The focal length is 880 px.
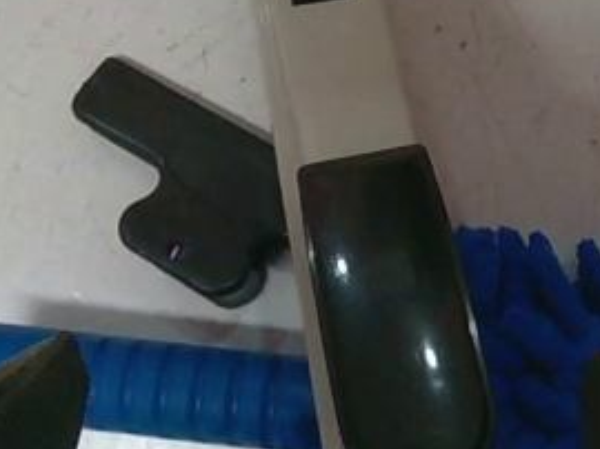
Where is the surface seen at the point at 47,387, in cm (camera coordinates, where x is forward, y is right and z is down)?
(13.1, -3.7, 2.4)

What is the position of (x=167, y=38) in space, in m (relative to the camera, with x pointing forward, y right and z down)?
(0.247, -0.036, -0.051)

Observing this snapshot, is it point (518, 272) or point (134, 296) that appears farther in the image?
point (134, 296)

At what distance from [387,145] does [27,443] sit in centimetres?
8.7

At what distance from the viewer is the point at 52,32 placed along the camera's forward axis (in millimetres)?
255

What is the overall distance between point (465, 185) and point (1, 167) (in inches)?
5.16

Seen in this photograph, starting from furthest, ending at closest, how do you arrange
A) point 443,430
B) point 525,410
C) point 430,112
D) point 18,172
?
point 18,172 → point 430,112 → point 525,410 → point 443,430

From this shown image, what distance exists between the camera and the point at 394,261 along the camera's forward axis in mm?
159

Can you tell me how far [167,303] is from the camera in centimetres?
24.3

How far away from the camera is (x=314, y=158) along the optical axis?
6.77 inches

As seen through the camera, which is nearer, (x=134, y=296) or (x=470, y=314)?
(x=470, y=314)

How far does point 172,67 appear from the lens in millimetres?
247

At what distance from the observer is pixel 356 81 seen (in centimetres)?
17.9

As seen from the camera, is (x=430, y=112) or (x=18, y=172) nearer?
(x=430, y=112)

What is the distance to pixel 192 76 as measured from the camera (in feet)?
0.81

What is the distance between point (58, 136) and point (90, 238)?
0.03 meters

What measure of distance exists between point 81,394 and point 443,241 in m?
0.07

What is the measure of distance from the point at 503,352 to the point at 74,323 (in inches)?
4.70

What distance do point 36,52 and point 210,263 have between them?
0.277 ft

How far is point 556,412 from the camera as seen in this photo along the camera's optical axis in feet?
0.63

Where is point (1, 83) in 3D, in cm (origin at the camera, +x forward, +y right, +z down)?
(25.7, -8.5, -4.0)

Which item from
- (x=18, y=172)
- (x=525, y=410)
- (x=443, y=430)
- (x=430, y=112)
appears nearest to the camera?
(x=443, y=430)

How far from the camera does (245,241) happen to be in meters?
0.23
